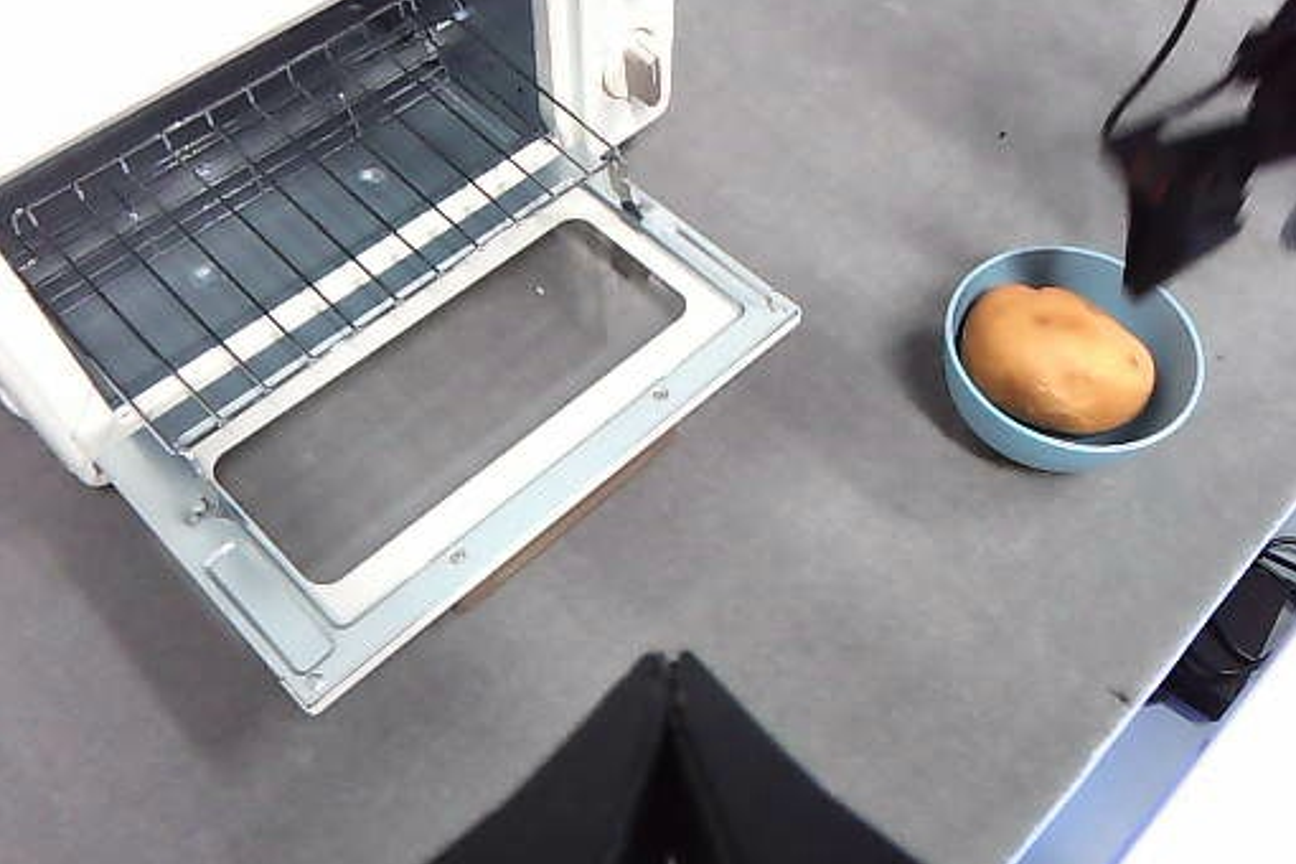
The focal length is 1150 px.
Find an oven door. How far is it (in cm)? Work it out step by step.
Position in the image: (710, 344)
Edge pixels: (201, 590), (677, 216)
Span in the image = √((677 − 201)² + (590 − 216)²) = 605 px
Actual span ≈ 29.2 cm
Depth = focal length × actual span / span in the image = 1150 × 29.2 / 605 = 55.5 cm
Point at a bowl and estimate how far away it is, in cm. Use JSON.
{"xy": [1175, 369], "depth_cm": 55.2}
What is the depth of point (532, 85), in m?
0.598
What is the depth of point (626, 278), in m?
0.628
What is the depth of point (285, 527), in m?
0.547
